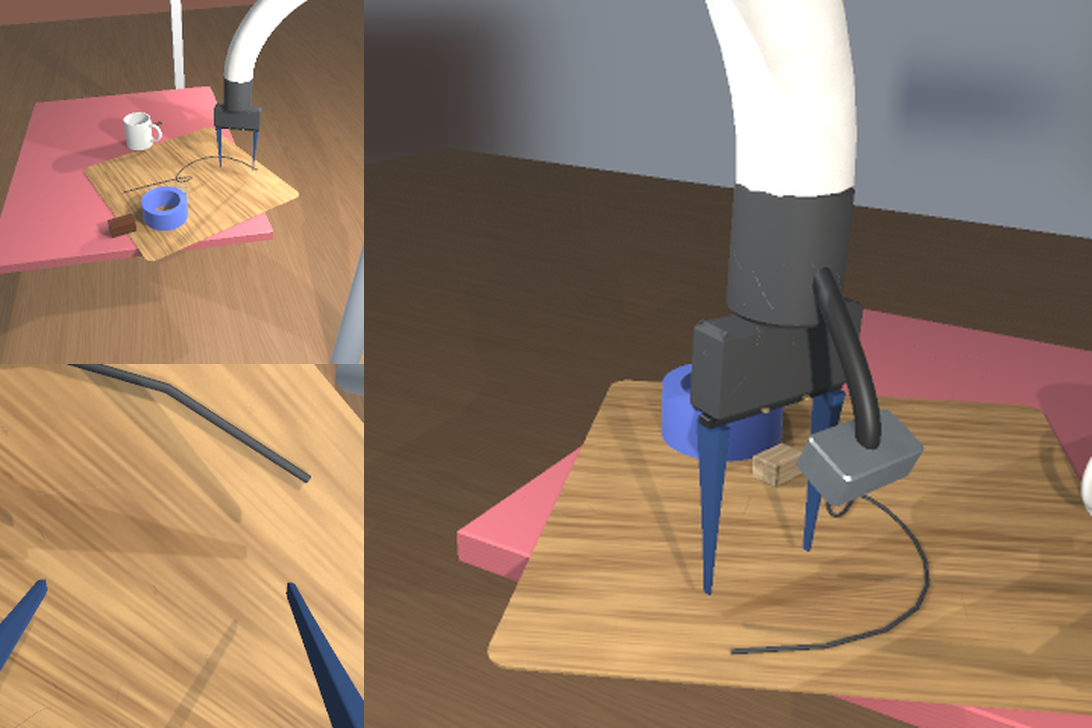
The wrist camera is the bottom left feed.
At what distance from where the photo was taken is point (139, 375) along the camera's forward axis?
0.380 ft

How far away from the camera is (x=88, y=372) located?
0.118 meters

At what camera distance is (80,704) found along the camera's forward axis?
0.194m

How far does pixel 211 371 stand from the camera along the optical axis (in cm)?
11.7
